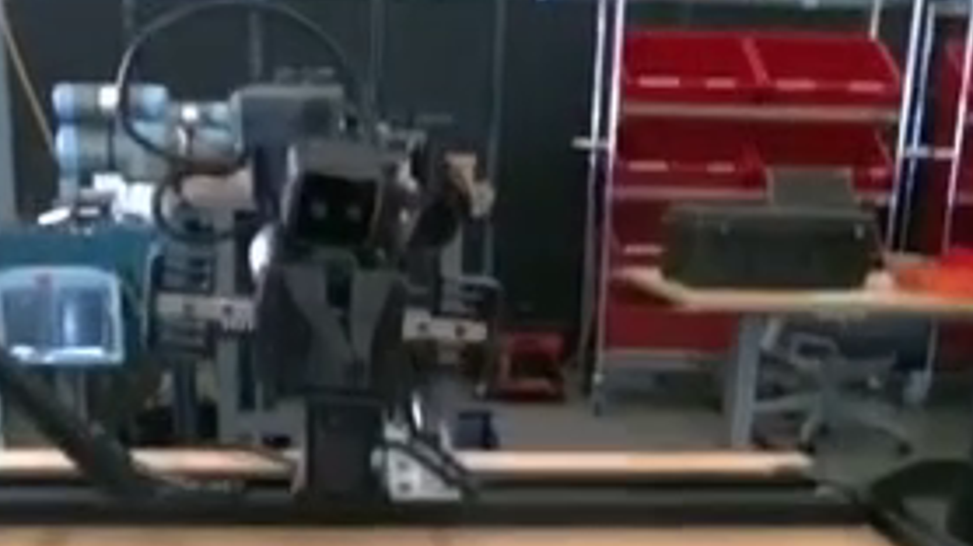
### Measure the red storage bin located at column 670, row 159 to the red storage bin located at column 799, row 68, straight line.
About 0.485 m, straight-line.

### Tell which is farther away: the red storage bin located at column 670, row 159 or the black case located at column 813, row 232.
That would be the red storage bin.

